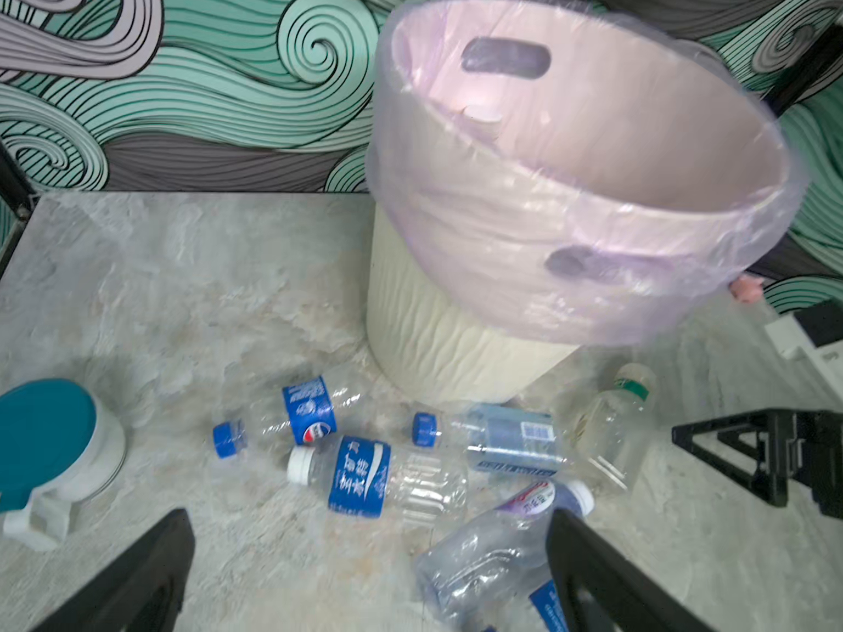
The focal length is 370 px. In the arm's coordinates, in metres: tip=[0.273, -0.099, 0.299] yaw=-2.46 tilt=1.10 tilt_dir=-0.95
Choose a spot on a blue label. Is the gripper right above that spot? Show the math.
Blue label: at (361, 475)
Where the gripper would land: (325, 582)
Offset right in the image ≈ 0.024 m
Offset up in the image ≈ 0.069 m
Image right, in the arm's axes = (cos(yaw), sin(yaw)) = (cos(-2.46), sin(-2.46)) = (-0.777, -0.630)
Image up, in the arm's axes = (-sin(yaw), cos(yaw)) = (0.630, -0.777)
Move = offset right × image right + offset up × image up = 0.024 × (-0.777, -0.630) + 0.069 × (0.630, -0.777) = (0.025, -0.069) m
New position = tip + move = (0.273, -0.099) + (0.025, -0.069) = (0.298, -0.168) m
Length of the move = √(0.025² + (-0.069)²) = 0.073 m
Lined up (within 0.02 m)? 0.073 ≥ 0.02, so no
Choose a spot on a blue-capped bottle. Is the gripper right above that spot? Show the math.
Blue-capped bottle: at (291, 418)
Where the gripper would land: (325, 582)
Offset right in the image ≈ -0.042 m
Offset up in the image ≈ 0.116 m
Image right, in the arm's axes = (cos(yaw), sin(yaw)) = (cos(-2.46), sin(-2.46)) = (-0.777, -0.630)
Image up, in the arm's axes = (-sin(yaw), cos(yaw)) = (0.630, -0.777)
Move = offset right × image right + offset up × image up = -0.042 × (-0.777, -0.630) + 0.116 × (0.630, -0.777) = (0.106, -0.064) m
New position = tip + move = (0.273, -0.099) + (0.106, -0.064) = (0.379, -0.163) m
Length of the move = √(0.106² + (-0.064)²) = 0.124 m
Lined up (within 0.02 m)? 0.124 ≥ 0.02, so no
